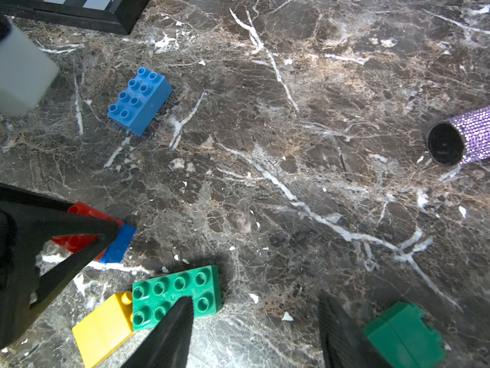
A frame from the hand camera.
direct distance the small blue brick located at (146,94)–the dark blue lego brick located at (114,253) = 14.7 cm
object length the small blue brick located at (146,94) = 6.3 cm
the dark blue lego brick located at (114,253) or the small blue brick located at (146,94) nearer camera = The dark blue lego brick
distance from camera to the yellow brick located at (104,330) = 16.2 cm
